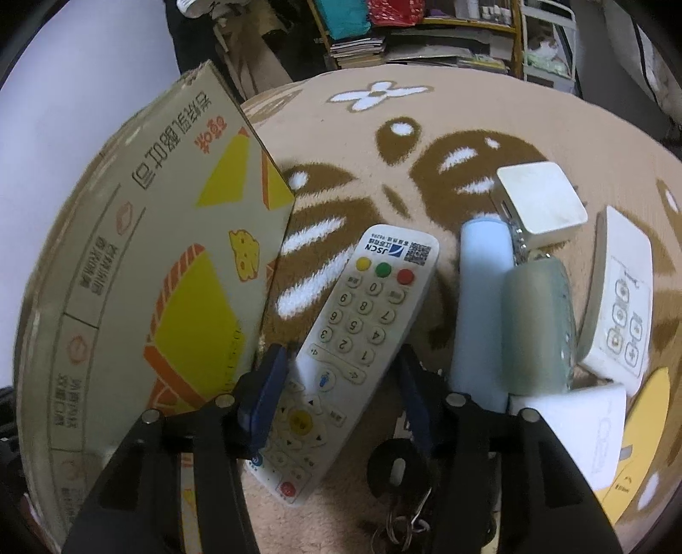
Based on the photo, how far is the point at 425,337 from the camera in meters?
0.117

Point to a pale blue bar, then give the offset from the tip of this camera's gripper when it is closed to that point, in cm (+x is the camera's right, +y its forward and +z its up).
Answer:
(484, 307), offset (5.6, -3.6, 2.7)

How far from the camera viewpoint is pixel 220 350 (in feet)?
0.344

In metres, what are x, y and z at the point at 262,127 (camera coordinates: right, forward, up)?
(-0.092, 0.262, 0.182)

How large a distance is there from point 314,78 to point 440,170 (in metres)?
0.338

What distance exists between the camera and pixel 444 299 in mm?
122

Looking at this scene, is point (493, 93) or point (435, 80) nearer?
point (493, 93)

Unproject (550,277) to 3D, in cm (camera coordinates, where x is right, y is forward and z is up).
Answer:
(7.3, 7.0, 0.2)

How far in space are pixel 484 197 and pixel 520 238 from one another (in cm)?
4.6

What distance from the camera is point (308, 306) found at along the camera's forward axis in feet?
0.456

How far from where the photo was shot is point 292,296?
0.143 m

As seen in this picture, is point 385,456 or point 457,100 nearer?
point 385,456

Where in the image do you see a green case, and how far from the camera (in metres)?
[538,324], 0.067 metres

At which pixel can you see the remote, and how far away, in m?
(353, 332), 0.108 m

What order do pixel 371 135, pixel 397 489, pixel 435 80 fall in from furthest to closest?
1. pixel 435 80
2. pixel 371 135
3. pixel 397 489

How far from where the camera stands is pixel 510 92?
0.187 meters

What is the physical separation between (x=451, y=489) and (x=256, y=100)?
0.539m

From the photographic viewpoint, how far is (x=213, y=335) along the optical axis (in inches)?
4.00

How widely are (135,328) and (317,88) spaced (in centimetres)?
36.3

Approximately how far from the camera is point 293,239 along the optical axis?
159 mm

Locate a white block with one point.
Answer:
(584, 431)

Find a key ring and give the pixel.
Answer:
[400, 490]

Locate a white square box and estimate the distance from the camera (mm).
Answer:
(541, 204), 105 mm
